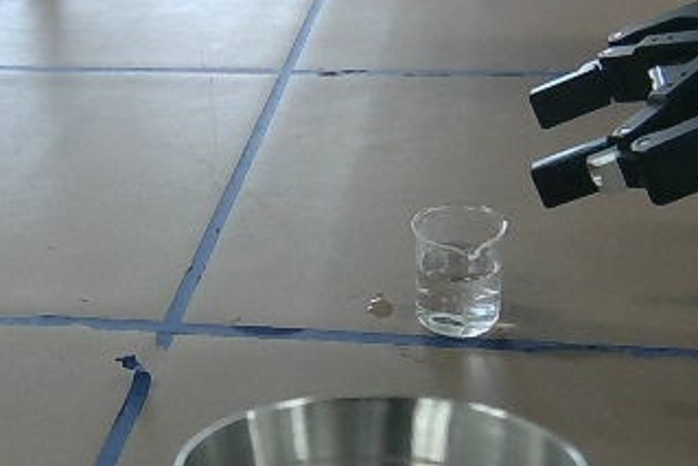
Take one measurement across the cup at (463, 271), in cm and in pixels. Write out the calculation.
True size ≈ 4.4 cm
Opposite edges: (416, 271), (499, 271)
Size in pixels = 499 - 416 = 83 px
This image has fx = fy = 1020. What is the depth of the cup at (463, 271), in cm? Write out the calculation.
Distance = focal length * true size / size in pixels = 1020 * 4.4 / 83 = 54.1 cm
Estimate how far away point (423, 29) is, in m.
0.990
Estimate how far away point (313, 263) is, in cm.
62.7
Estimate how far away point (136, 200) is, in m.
0.710
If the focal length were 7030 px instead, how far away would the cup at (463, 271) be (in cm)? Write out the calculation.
Distance = focal length * true size / size in pixels = 7030 * 4.4 / 83 = 372.7 cm
